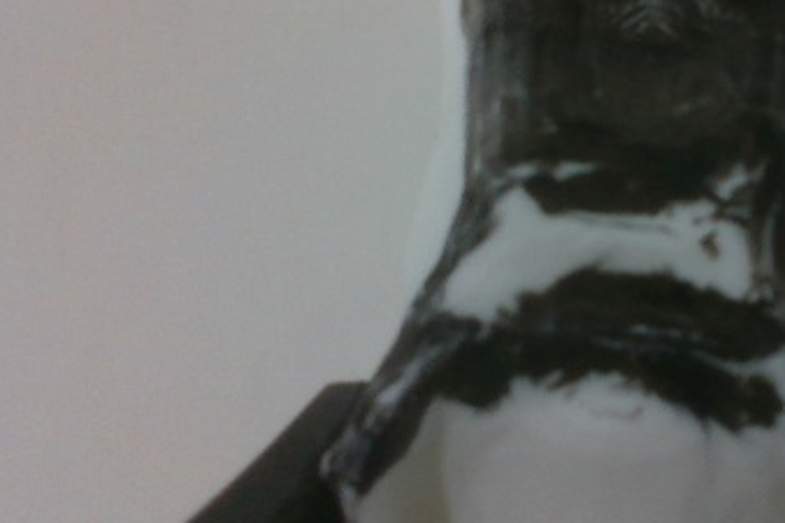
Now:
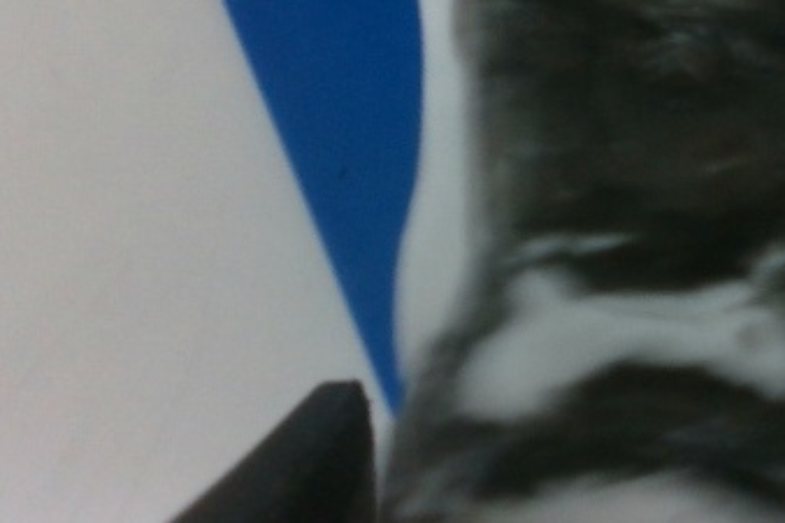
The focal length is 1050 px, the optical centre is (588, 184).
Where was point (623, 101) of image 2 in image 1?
moved
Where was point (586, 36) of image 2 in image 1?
moved
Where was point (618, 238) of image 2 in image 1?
moved
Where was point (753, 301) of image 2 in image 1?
moved
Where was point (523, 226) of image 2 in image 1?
moved
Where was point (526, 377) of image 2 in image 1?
moved
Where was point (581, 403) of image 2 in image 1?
moved
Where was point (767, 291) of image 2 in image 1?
moved
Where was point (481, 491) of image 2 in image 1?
moved
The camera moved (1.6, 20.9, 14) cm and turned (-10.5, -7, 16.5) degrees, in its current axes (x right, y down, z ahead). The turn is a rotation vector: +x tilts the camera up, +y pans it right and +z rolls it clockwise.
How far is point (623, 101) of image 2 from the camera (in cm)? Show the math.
Match in image 1: it moved, so can't triangulate
Depth ≈ 9.2 cm
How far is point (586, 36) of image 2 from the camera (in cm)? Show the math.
Match in image 1: it moved, so can't triangulate
Depth ≈ 9.3 cm
